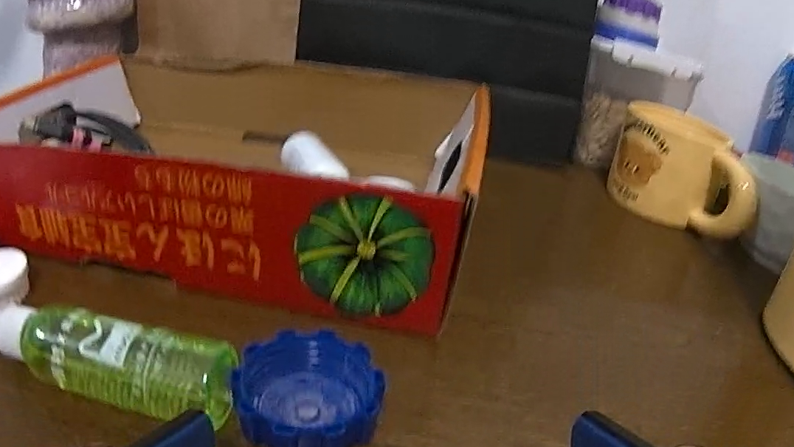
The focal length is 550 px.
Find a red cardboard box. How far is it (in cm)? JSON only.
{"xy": [202, 225], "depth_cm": 23.8}
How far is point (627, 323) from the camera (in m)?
0.28
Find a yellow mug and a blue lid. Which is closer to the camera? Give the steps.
Yellow mug: at (674, 177), depth ≈ 38.5 cm
Blue lid: at (309, 395), depth ≈ 19.0 cm
Comparison: 19.0 < 38.5
Closer: blue lid
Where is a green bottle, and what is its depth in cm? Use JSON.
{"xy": [128, 366], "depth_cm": 17.3}
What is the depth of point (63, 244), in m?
0.26
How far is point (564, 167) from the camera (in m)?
0.48
